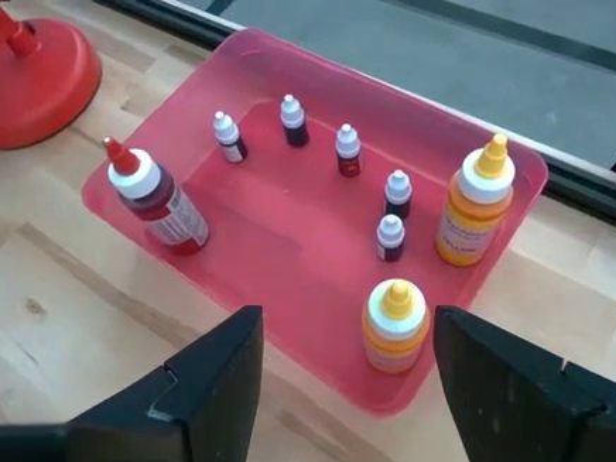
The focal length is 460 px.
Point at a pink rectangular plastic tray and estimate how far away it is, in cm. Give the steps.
Pixel: (286, 259)
Edge pixels: (162, 104), (474, 296)
Size in pixels = √((474 - 162)² + (296 - 104)²) = 366 px
Real size ≈ 26.5 cm
Depth = focal length × real size / size in pixels = 460 × 26.5 / 366 = 33.3 cm
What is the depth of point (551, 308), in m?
0.304
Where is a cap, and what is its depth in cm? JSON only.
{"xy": [399, 181], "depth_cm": 30.6}
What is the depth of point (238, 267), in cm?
34.6
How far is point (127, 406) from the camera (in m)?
0.062
